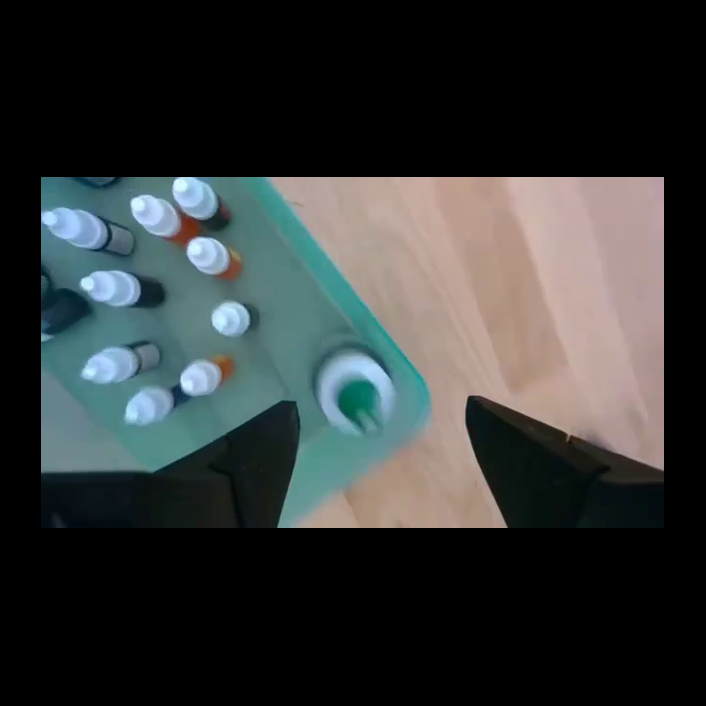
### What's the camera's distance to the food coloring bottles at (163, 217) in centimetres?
~15.2 cm.

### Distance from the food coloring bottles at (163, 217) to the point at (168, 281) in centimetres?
~4.8 cm.

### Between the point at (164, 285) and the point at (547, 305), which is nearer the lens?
The point at (164, 285).

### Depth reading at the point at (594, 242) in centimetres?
~22.5 cm.

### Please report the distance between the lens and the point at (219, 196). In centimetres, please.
~18.6 cm.

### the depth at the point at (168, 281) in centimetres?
~18.9 cm.

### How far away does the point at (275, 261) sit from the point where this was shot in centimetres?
~19.6 cm.

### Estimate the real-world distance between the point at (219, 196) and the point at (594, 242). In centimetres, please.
~25.7 cm.

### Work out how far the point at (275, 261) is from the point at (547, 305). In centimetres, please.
~19.4 cm.

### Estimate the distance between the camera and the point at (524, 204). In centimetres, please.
~21.4 cm.

